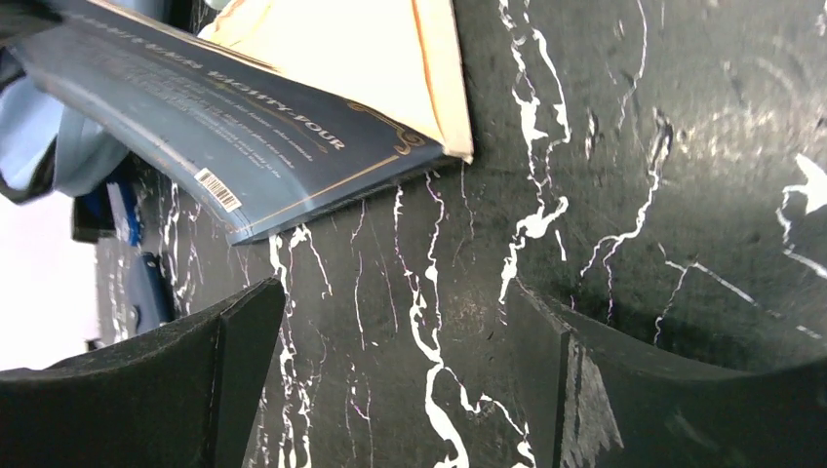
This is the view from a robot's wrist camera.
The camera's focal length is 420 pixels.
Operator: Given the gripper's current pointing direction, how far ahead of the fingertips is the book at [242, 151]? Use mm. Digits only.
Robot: 92
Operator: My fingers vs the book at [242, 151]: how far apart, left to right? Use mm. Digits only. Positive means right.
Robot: -79
